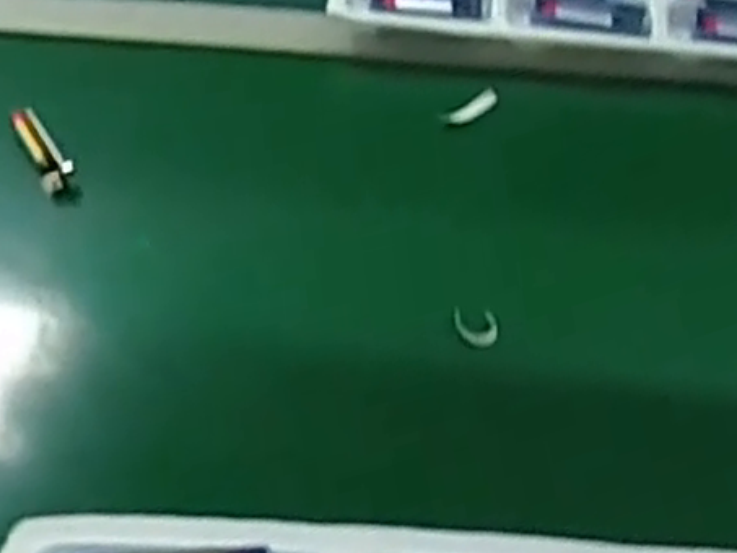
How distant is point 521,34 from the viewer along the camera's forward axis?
81.9cm

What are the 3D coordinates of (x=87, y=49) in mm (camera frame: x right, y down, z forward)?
(-203, -164, 871)

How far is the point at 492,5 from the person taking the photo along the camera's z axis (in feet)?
2.709

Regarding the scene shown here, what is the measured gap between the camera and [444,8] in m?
0.827

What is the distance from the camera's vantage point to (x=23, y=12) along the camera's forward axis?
87.0 cm

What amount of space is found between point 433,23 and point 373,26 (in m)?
0.042

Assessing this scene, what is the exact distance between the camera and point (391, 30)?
82.1 centimetres

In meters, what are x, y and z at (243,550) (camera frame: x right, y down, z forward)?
(-0.042, 0.091, 0.401)

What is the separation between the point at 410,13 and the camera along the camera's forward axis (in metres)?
0.825

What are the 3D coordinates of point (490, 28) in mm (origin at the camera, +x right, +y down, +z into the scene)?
(85, -172, 820)

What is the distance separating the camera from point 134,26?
0.865 meters

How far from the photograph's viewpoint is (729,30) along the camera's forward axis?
32.11 inches

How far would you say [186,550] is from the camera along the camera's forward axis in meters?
0.407
